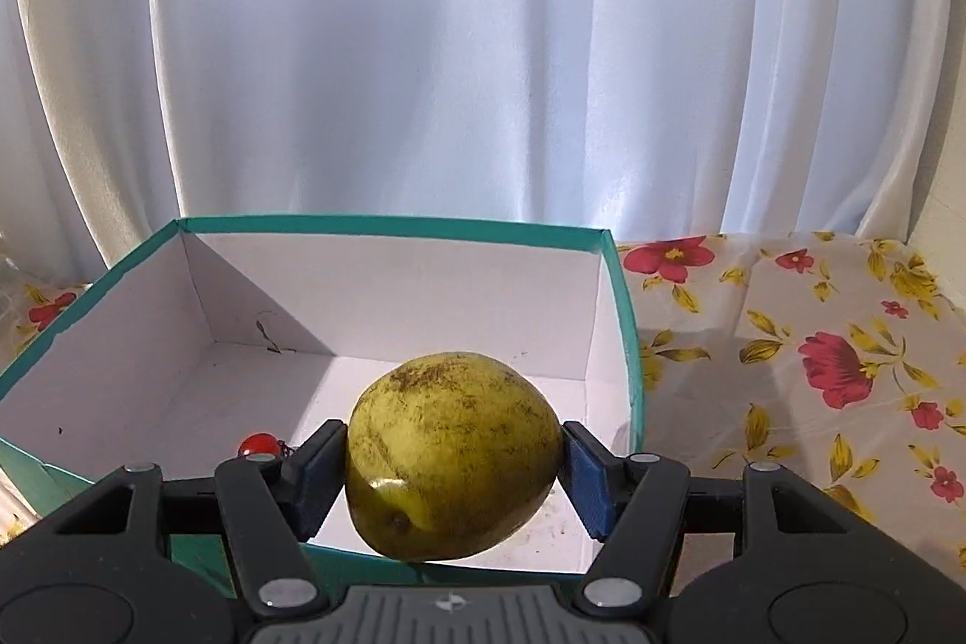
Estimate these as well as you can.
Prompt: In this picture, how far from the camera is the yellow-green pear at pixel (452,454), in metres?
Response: It's about 0.107 m away.

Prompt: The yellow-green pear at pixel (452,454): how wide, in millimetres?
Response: Just about 49 mm.

